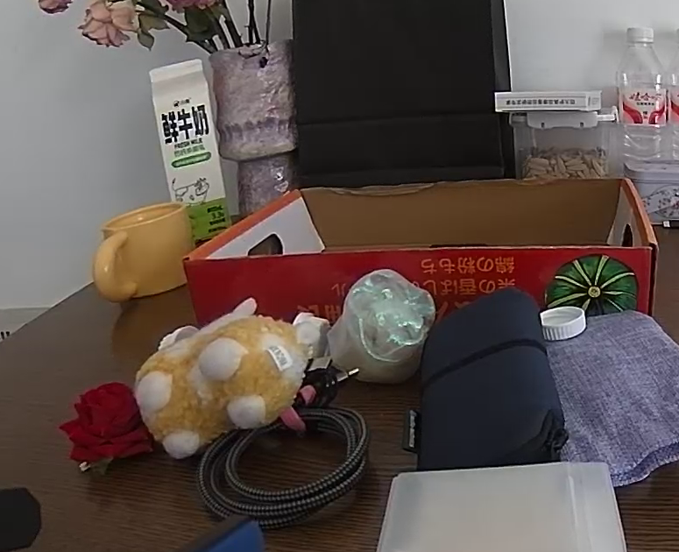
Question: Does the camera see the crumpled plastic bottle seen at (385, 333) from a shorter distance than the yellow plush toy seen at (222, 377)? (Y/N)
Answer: N

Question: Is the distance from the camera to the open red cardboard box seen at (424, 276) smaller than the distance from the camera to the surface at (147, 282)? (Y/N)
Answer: Y

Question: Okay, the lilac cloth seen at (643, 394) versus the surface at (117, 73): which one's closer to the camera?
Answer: the lilac cloth seen at (643, 394)

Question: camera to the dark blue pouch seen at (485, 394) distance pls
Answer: 11.5 inches

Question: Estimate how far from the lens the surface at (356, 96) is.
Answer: 30.6 inches

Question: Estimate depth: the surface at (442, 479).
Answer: 9.3 inches

